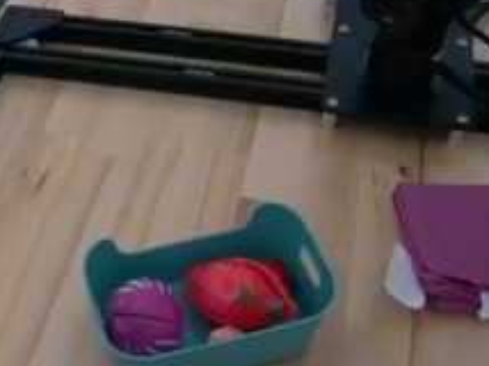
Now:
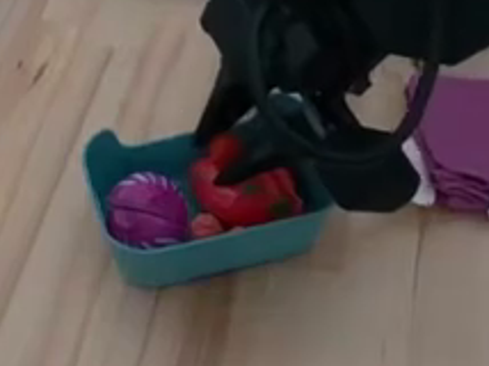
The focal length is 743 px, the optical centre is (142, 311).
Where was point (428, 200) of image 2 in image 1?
[418, 302]
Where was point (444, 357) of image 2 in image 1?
out of view
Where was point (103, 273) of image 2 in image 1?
out of view
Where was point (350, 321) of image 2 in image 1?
out of view
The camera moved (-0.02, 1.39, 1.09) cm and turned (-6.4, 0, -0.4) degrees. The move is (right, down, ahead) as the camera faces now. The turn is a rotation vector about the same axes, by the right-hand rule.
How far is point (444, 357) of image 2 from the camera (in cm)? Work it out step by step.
Same point in image 1: out of view, so can't triangulate
Depth by eye: about 45.5 cm
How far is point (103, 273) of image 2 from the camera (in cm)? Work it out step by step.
Same point in image 1: out of view, so can't triangulate
Depth by eye: about 49.3 cm
